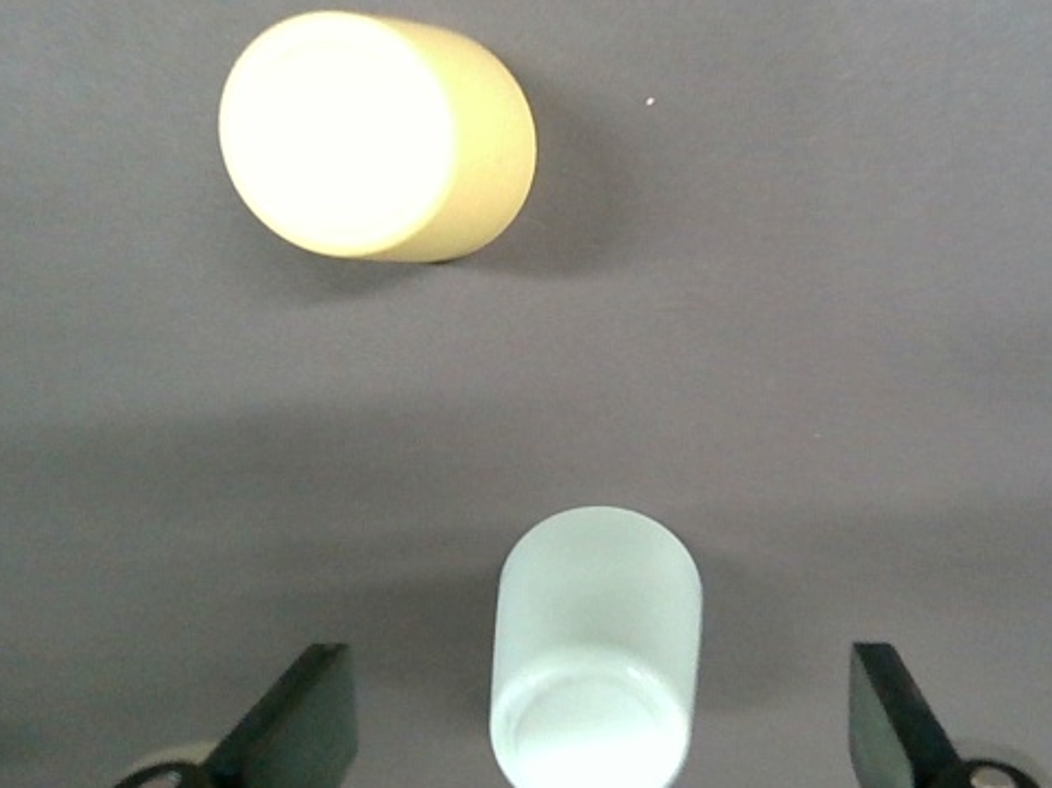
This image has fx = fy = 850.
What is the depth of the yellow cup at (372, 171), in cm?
20.1
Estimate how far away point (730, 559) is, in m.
0.317
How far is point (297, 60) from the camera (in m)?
0.193
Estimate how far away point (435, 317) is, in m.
0.292
